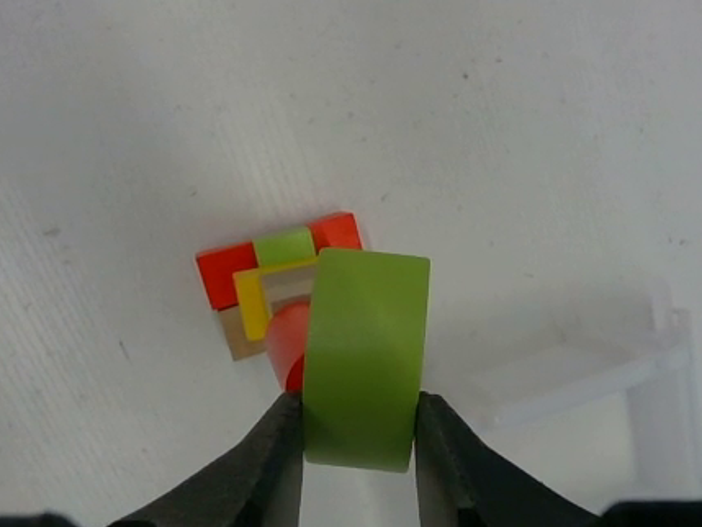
less depth (the tower at x=262, y=280 vs point x=46, y=136): tower at x=262, y=280
less depth (point x=465, y=85 vs the lime green half-round block at x=360, y=362): lime green half-round block at x=360, y=362
less depth (the faint white rectangular tray at x=603, y=378 vs point x=373, y=454): point x=373, y=454
less depth (point x=189, y=496 vs point x=432, y=23): point x=189, y=496
